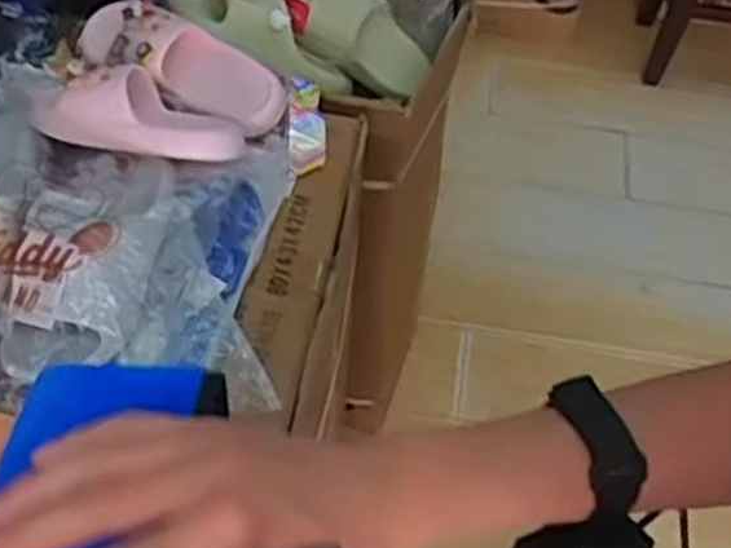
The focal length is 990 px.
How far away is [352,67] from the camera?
1227 mm

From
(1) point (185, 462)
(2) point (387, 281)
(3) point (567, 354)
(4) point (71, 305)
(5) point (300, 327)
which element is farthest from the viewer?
(3) point (567, 354)

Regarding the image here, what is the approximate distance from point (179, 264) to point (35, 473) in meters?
0.553

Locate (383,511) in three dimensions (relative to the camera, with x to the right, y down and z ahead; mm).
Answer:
(7, 100, 420)

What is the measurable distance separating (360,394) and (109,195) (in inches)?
32.52

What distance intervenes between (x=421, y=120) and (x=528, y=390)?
0.819 metres

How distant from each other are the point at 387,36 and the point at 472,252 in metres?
0.830

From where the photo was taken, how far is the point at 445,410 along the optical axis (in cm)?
182.3

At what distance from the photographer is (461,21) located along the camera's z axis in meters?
1.214

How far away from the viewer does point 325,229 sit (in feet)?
3.501

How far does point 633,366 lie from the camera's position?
6.124 feet

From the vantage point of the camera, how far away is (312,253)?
1.045 meters

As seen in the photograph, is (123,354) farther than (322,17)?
No

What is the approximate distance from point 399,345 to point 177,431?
1.279m

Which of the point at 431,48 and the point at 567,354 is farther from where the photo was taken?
the point at 567,354

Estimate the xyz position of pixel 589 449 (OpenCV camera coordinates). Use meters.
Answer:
(0.102, 0.080, 0.459)

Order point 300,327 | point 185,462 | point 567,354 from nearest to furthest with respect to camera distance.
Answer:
point 185,462 < point 300,327 < point 567,354

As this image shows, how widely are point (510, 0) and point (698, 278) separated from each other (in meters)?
0.817

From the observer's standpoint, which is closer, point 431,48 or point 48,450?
point 48,450

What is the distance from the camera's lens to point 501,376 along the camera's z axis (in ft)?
6.144

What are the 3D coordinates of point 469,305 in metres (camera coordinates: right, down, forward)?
(0.201, 0.062, 1.949)

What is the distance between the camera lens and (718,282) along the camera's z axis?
78.55 inches

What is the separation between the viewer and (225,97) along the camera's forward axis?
1.073m
